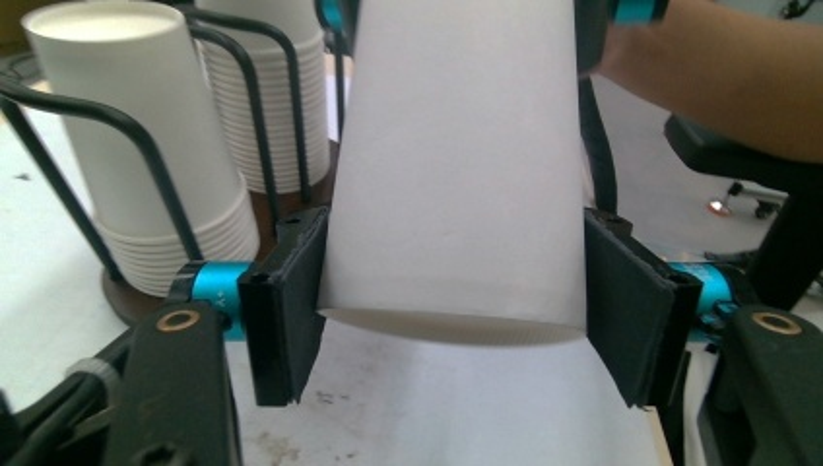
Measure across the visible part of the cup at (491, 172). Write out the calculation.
True size: about 5.3 cm
Opposite edges: (338, 172), (585, 172)
Size in the image = 585 - 338 = 247 px
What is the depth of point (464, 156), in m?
0.08
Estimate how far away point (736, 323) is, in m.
0.07
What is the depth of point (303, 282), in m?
0.08
